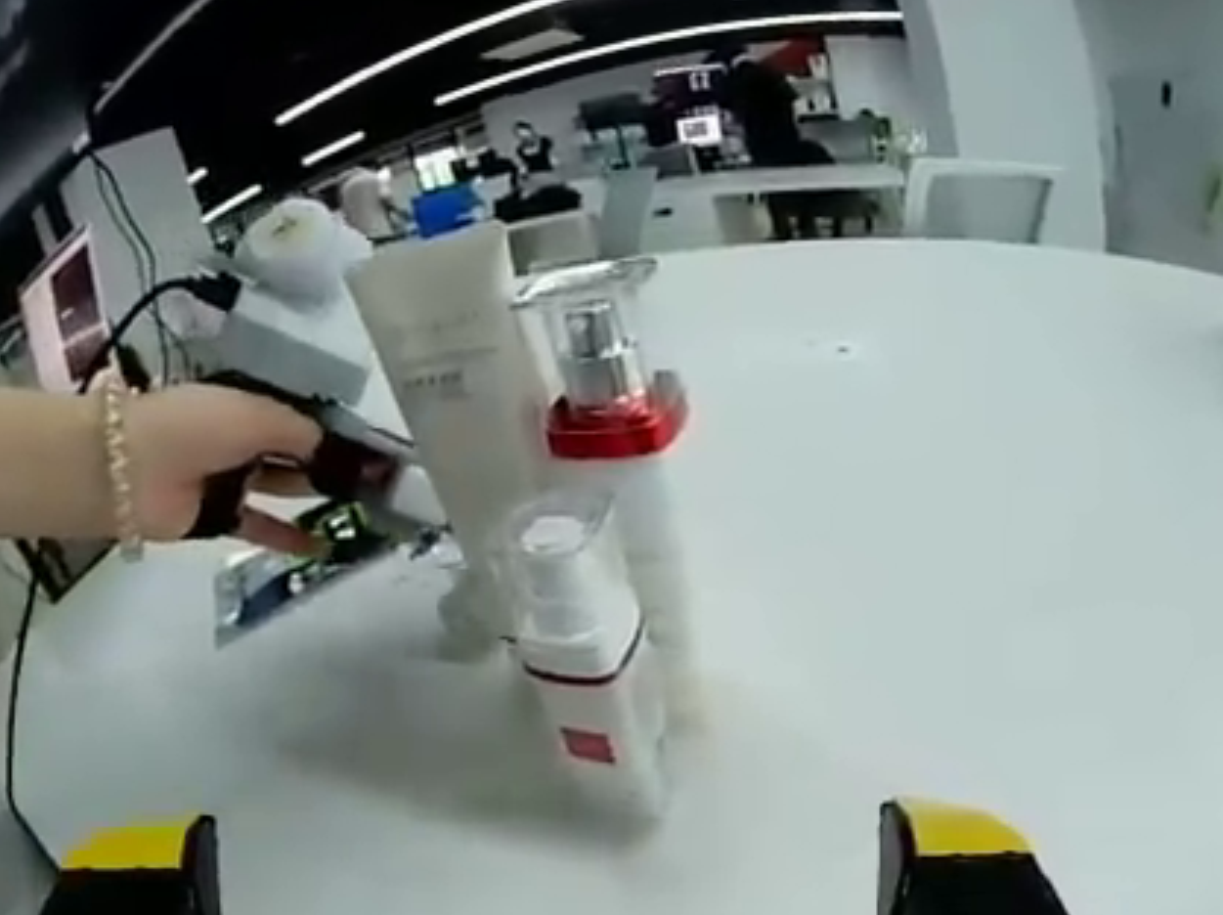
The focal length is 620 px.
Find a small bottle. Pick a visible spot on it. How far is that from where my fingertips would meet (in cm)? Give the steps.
Where the fingertips would meet: at (597, 798), depth ≈ 12.8 cm
Small bottle: at (585, 655), depth ≈ 15.2 cm
Ahead = object depth - fingertip depth = 15.2 - 12.8 = 2.4 cm
Right of the fingertips ≈ -0.2 cm
Down from the fingertips ≈ -2.8 cm
Distance = sqrt(ahead^2 + right^2 + down^2) = sqrt(2.4^2 + (-0.2)^2 + (-2.8)^2) = 3.7 cm
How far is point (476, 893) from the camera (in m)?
0.195
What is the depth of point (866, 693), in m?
0.217
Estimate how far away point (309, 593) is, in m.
0.390
